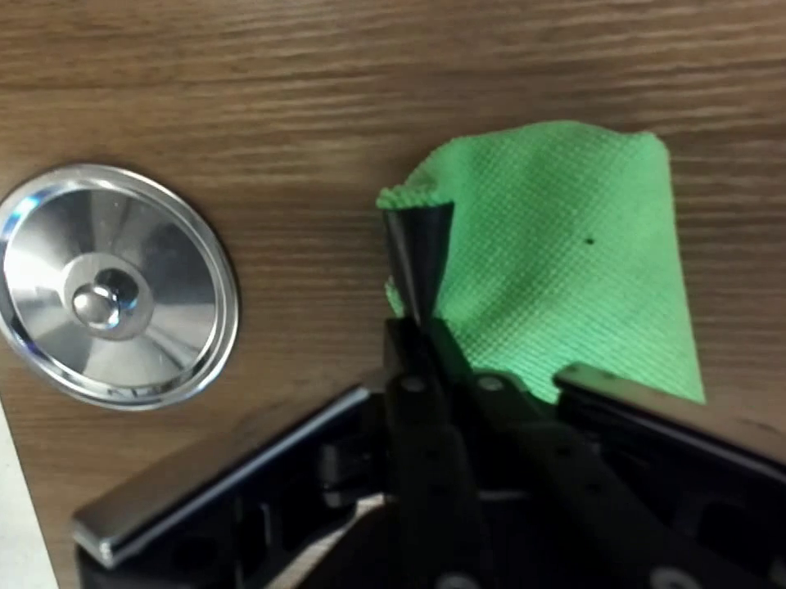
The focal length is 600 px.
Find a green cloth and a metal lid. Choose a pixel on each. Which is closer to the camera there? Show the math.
Green cloth: pixel (561, 295), depth ≈ 16.7 cm
Metal lid: pixel (110, 279), depth ≈ 23.1 cm
Compare the depths: 16.7 < 23.1
Answer: green cloth
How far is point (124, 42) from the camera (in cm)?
20.2
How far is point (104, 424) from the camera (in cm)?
26.6
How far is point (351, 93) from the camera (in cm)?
19.8
